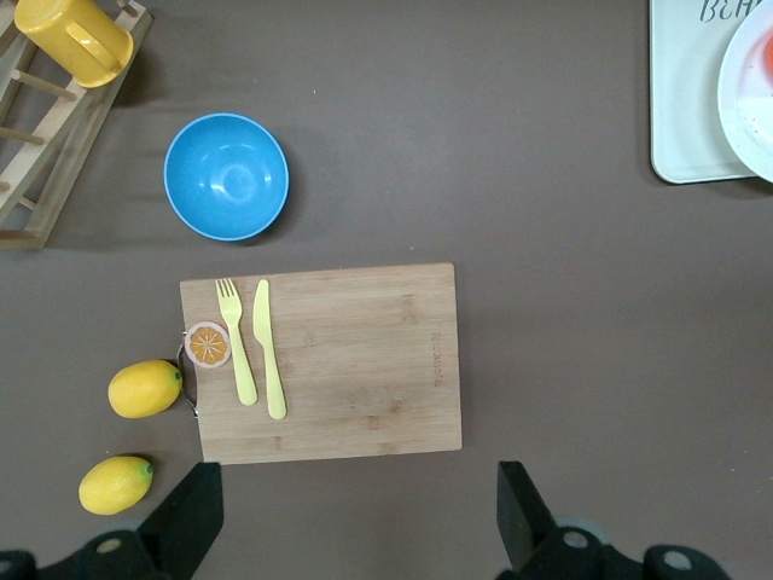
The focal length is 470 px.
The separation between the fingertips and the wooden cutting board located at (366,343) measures 16 in.
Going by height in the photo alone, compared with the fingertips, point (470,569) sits lower.
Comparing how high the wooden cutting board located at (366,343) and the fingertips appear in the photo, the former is higher.
